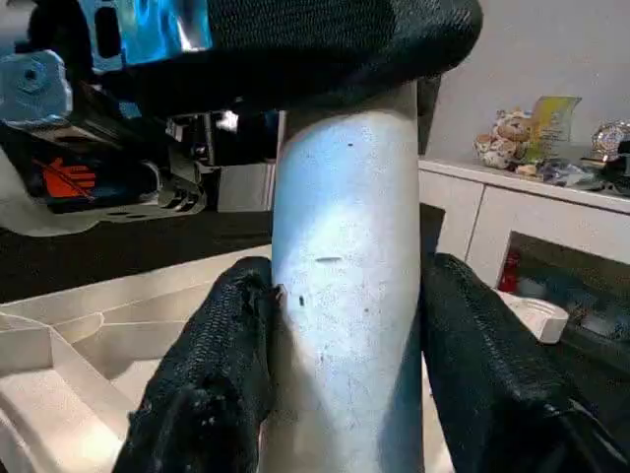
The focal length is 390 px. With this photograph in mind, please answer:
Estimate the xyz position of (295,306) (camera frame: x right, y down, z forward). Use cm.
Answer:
(-0.4, 1.6, 9.0)

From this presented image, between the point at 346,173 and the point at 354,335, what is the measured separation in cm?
3.8

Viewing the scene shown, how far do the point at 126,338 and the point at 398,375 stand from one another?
10.98 inches

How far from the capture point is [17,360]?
0.284 metres

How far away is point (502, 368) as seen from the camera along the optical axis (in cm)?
6.6

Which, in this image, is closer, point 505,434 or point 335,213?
point 505,434

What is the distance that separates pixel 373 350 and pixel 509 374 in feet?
0.094

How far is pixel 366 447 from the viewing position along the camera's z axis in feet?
0.265

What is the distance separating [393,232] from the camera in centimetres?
9.4

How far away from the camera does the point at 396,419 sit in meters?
0.084

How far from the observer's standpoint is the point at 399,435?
8.3cm

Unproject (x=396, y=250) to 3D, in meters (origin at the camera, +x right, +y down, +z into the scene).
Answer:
(0.020, 0.003, 0.093)

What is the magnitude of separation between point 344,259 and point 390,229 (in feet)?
0.046

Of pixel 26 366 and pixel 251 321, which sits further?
pixel 26 366

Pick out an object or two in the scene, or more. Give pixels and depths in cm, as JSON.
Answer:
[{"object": "tube", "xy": [345, 297], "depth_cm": 8.8}]

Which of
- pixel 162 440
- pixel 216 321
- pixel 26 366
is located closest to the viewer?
pixel 162 440

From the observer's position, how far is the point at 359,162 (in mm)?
96

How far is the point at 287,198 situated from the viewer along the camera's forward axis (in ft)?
0.332
